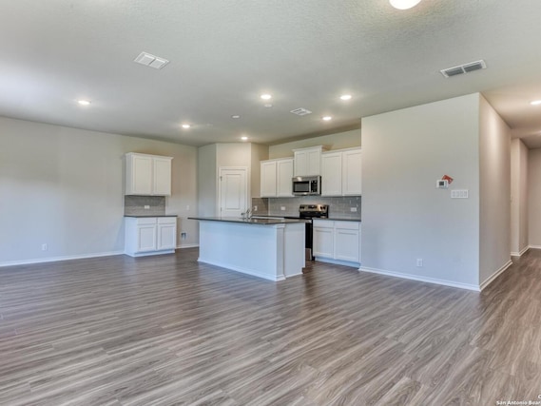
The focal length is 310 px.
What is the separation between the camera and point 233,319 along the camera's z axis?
3209 mm

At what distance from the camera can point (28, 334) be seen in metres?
2.87

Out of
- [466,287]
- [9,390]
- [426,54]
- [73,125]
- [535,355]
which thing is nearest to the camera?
[9,390]

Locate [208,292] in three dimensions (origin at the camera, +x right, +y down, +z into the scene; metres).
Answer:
(-0.83, 1.20, 4.18)

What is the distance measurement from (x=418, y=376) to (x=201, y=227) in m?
4.97

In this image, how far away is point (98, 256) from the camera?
22.8 feet

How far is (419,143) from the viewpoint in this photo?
485 centimetres

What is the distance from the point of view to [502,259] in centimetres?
558

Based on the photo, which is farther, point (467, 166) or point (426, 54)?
point (467, 166)

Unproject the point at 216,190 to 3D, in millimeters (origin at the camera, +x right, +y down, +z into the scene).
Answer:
(-1416, -322, 8125)

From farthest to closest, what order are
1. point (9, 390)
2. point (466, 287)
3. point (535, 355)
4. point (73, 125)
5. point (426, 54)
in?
point (73, 125), point (466, 287), point (426, 54), point (535, 355), point (9, 390)

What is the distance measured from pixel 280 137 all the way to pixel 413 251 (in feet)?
13.4

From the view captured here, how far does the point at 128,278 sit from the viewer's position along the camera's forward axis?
4997 mm

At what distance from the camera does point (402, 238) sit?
5.02 meters

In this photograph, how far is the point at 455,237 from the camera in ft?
14.7

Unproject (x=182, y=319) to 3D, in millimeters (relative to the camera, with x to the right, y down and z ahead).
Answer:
(-919, 1206, 3236)

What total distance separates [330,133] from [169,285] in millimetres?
4702

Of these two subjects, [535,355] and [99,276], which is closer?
[535,355]

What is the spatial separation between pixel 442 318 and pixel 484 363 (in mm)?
950

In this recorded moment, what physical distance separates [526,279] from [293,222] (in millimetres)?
3889

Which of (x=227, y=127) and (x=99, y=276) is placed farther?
(x=227, y=127)

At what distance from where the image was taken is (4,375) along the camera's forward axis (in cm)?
220

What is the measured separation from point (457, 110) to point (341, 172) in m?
2.34
